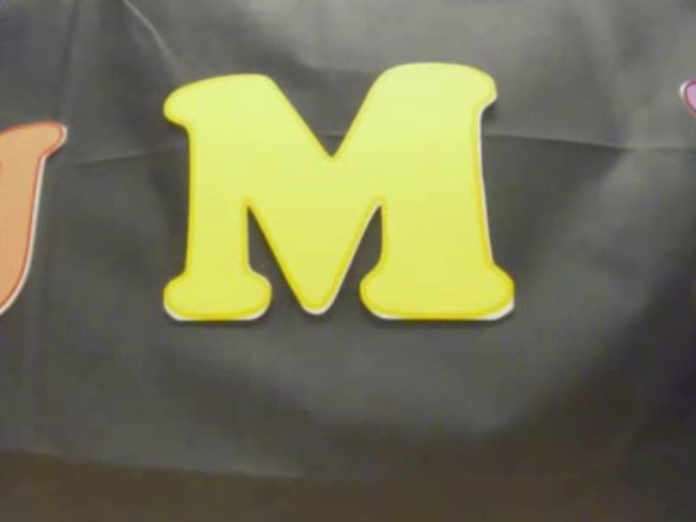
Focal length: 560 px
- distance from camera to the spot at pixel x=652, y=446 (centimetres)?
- 51.1 cm, roughly.
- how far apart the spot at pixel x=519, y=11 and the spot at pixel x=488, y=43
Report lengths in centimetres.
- Around 8.7 cm, point to point.
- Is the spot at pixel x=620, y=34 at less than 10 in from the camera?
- nope
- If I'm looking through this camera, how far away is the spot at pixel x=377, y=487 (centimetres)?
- About 51.3 cm from the camera.
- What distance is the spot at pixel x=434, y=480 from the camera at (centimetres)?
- I'd estimate 51.3 cm.
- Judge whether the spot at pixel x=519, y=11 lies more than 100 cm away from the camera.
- nope
